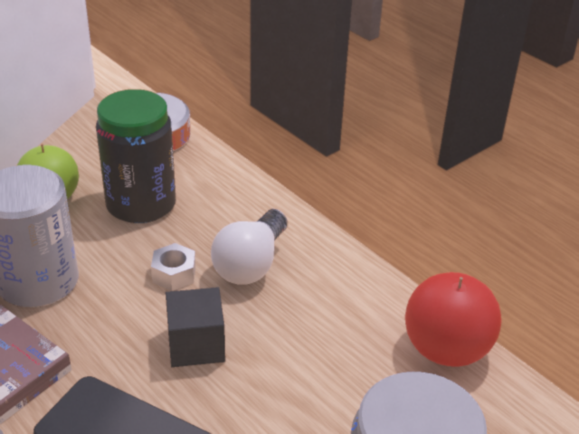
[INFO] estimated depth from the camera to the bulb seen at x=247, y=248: 79.2 cm
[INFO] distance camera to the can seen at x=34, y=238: 74.6 cm
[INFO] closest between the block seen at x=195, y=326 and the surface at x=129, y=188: The block seen at x=195, y=326
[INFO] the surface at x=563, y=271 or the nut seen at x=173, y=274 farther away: The surface at x=563, y=271
